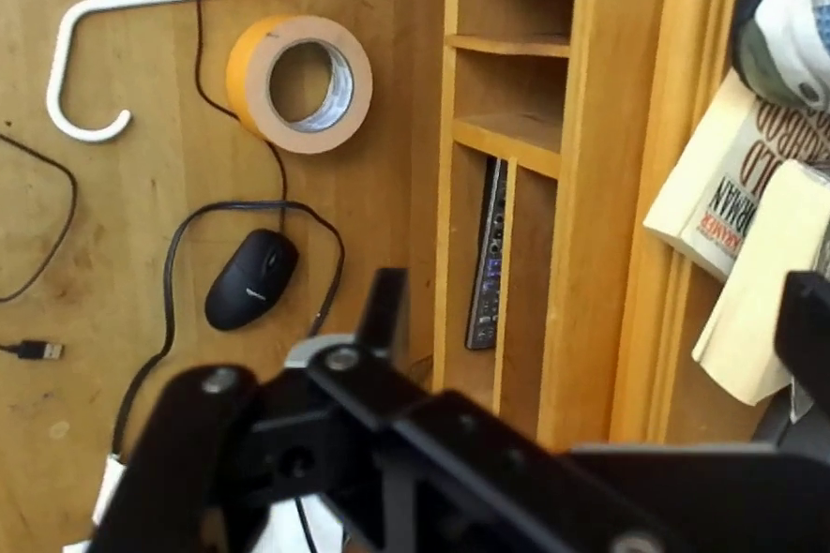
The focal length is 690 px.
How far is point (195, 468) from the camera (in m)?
0.09
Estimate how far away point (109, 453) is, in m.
0.63
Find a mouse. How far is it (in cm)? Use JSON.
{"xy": [250, 284], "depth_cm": 63.6}
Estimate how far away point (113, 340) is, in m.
0.61
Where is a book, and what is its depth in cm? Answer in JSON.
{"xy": [754, 132], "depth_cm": 30.8}
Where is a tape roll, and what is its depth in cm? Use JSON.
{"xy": [309, 137], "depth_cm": 60.8}
